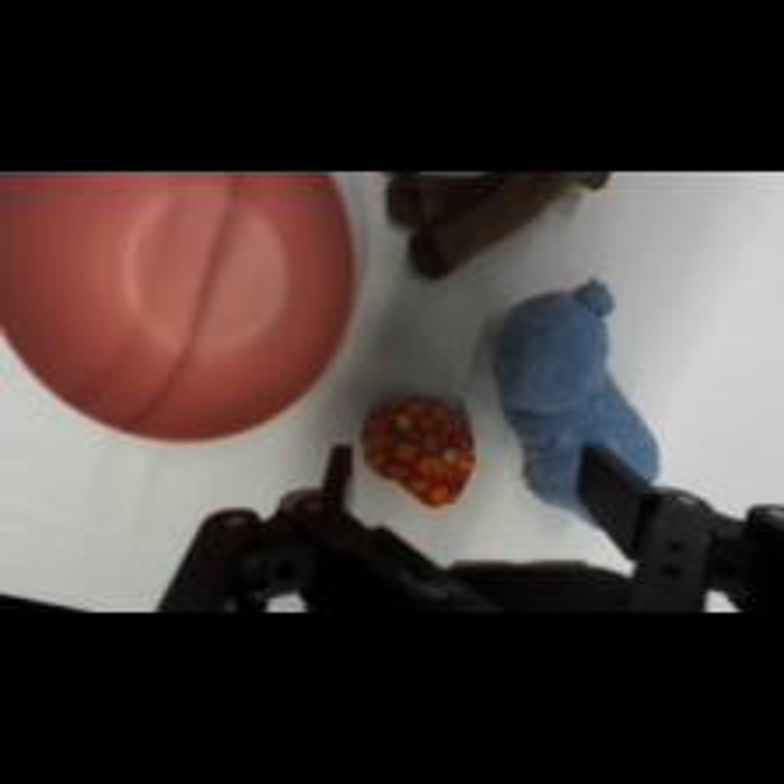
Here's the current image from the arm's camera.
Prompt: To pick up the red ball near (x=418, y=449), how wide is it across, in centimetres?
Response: 7.0 centimetres or so.

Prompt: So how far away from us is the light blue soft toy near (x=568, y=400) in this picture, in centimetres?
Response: Roughly 22.9 centimetres.

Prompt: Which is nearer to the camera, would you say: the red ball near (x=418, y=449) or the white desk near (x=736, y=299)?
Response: That's the red ball.

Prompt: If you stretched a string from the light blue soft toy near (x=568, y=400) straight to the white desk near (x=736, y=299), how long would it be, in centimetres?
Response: That's roughly 17.5 centimetres.

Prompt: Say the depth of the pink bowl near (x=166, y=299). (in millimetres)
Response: 260 millimetres, roughly.

